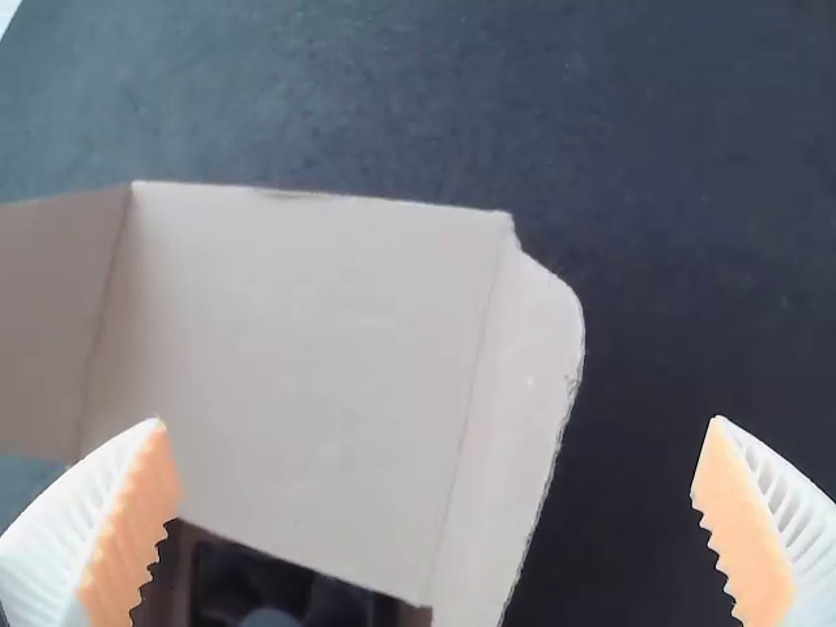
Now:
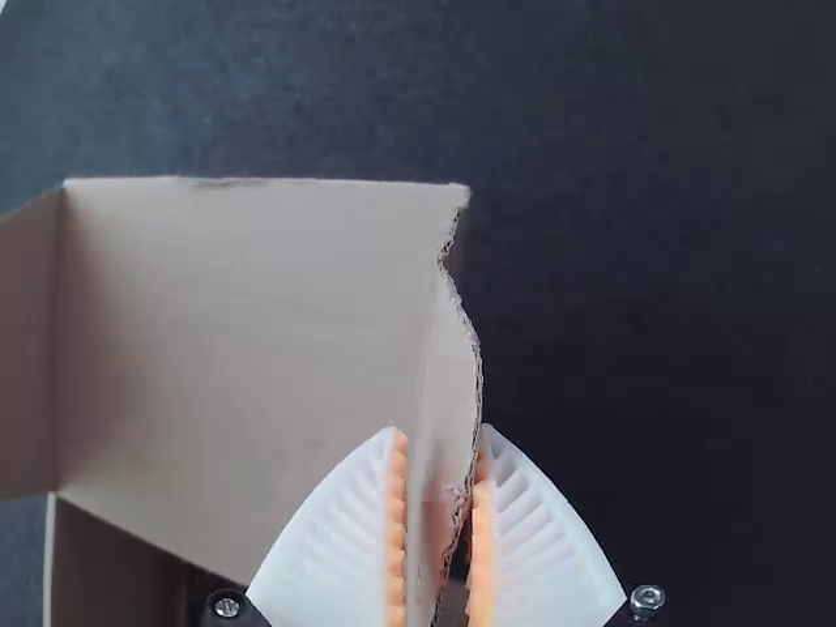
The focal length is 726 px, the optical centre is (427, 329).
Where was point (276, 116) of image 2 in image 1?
[293, 140]
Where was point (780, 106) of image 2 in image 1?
[754, 158]
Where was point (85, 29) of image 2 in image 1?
[101, 39]
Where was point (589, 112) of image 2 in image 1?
[584, 157]
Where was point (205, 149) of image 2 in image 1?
[222, 165]
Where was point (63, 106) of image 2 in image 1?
[76, 112]
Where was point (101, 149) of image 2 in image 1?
[115, 157]
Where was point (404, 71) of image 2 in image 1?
[416, 107]
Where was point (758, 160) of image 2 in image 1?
[731, 205]
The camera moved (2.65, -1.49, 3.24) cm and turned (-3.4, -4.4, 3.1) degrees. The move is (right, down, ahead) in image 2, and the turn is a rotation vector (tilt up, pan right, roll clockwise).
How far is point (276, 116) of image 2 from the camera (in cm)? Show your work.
Same point in image 1: (293, 140)
Lens distortion: too large to triangulate
Depth by eye ≈ 35.4 cm
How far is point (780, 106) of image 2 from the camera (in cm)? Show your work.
Same point in image 1: (754, 158)
Lens distortion: too large to triangulate
Depth by eye ≈ 26.0 cm
